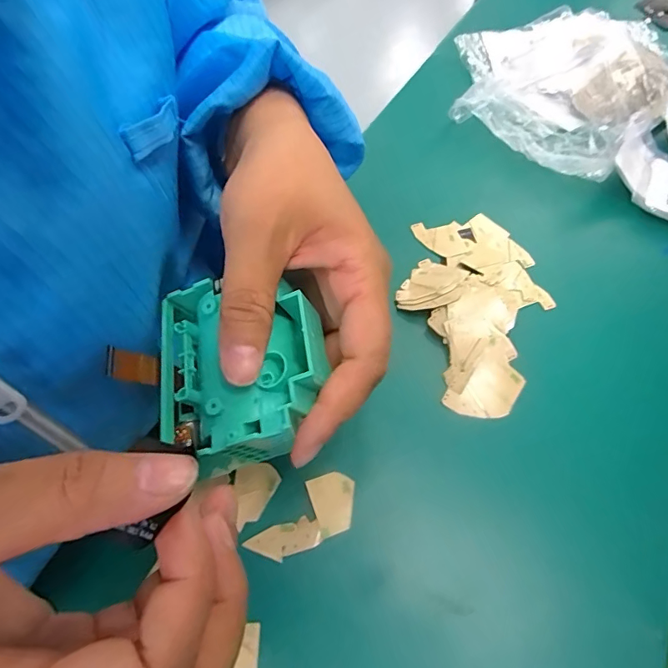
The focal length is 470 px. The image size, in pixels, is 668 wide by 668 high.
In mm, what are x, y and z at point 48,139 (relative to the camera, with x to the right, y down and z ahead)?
(-96, -67, 164)

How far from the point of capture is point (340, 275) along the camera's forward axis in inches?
7.40

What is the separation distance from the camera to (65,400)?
18.1 cm

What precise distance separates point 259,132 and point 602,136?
0.993 feet

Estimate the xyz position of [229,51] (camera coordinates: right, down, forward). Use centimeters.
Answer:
(-5.1, -14.0, 22.8)

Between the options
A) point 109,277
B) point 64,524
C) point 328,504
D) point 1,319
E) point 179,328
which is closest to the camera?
point 64,524

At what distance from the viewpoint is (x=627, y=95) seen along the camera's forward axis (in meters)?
0.380

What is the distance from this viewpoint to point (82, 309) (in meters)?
0.176

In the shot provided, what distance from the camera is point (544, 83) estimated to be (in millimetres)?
415

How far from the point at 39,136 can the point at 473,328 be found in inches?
9.07

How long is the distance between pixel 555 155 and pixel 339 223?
0.269 meters

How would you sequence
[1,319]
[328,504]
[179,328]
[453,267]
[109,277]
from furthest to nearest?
[453,267], [328,504], [179,328], [109,277], [1,319]

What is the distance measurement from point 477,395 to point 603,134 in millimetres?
254

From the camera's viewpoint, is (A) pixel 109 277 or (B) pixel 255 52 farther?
(B) pixel 255 52

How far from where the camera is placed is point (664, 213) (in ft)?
1.084

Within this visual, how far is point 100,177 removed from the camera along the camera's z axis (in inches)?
6.90

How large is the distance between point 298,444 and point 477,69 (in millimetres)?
421

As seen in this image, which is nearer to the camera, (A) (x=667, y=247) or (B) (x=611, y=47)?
(A) (x=667, y=247)

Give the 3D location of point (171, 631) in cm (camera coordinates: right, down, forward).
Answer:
(-3.9, 7.2, 12.4)

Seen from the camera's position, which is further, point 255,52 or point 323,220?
point 255,52

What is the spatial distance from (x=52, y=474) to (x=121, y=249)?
0.293 ft

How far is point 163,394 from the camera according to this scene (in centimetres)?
19.4

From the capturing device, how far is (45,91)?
0.160 metres
